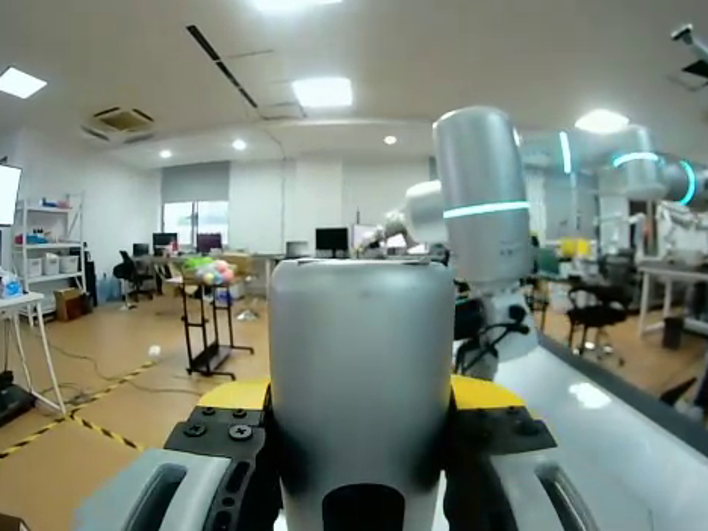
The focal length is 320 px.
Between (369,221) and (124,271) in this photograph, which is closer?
(124,271)

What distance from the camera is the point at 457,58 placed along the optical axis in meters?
2.338

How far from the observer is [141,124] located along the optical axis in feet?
10.884

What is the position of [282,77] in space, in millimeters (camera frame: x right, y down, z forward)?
(-737, -1851, 2741)

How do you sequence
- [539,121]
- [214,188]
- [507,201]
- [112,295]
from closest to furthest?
1. [507,201]
2. [539,121]
3. [112,295]
4. [214,188]

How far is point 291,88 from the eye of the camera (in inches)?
118.07

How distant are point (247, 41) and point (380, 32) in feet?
3.549

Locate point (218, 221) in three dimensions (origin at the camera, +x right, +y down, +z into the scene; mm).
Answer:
(-2427, -751, 5341)

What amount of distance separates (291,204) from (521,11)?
14.753 feet

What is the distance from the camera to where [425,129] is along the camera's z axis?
4.093 metres

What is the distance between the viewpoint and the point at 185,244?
5386 millimetres

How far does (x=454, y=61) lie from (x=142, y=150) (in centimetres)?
466.6

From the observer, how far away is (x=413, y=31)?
1980 millimetres

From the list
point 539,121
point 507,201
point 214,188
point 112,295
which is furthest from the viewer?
point 214,188

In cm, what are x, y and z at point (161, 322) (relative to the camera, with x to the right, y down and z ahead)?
(-242.0, 76.2, 346.9)

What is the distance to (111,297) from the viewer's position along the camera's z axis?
4300mm

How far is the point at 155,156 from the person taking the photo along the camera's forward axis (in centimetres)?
451.7

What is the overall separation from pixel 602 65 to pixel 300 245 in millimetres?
4850

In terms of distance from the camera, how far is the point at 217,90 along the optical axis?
2.822 m

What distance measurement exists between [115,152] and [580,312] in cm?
633.1

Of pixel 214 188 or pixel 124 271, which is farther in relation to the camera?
pixel 214 188

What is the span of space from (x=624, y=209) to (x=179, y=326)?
24.124 ft

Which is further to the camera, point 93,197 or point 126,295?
point 126,295
